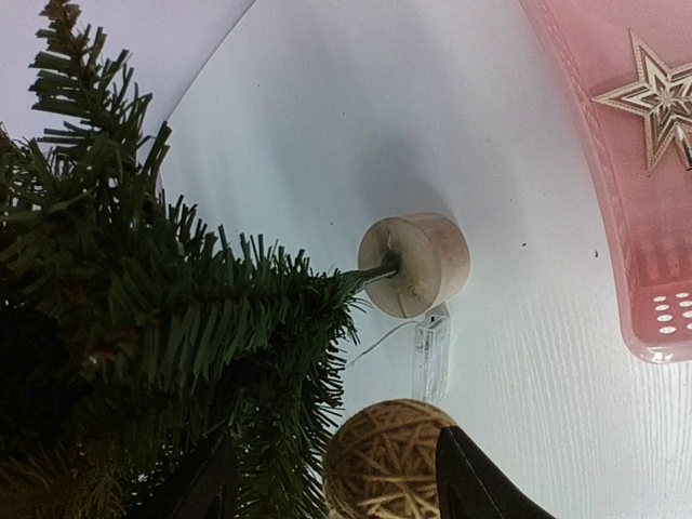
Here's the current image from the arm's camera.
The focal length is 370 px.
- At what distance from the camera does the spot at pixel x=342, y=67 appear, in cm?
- 32.3 cm
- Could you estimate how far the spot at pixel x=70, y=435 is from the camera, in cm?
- 7.5 cm
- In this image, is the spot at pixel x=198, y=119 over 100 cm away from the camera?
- No
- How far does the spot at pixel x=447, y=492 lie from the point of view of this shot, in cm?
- 8.2 cm
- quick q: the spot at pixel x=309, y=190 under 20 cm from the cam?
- No
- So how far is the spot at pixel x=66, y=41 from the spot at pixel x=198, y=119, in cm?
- 52.2 cm
